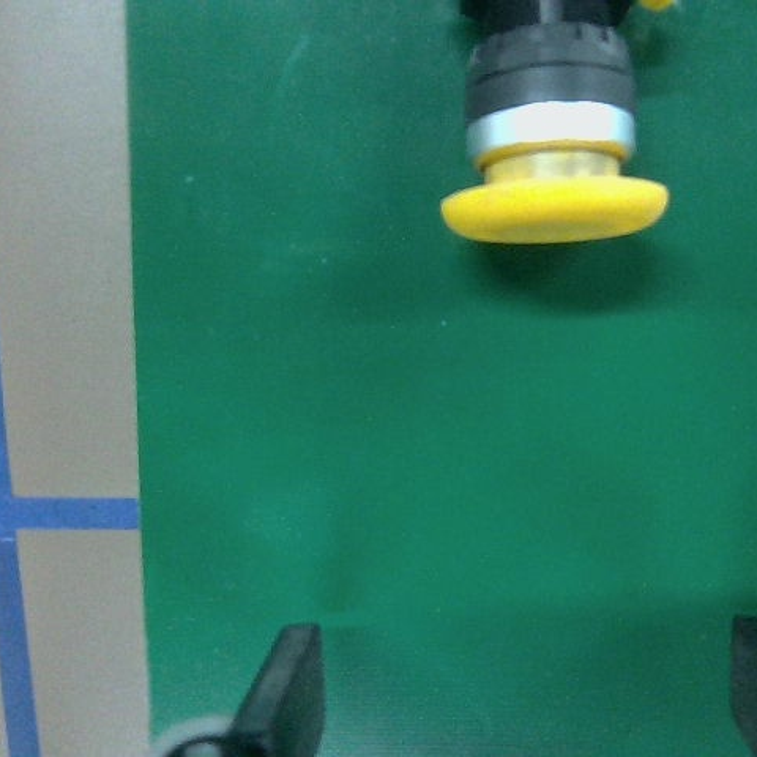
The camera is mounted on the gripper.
EE vertical move in image to aim at the yellow button at pixel x=552, y=205: up
required lateral move for the conveyor belt at pixel x=355, y=472: left
Image vertical correction to aim the fingers at the conveyor belt at pixel x=355, y=472: up
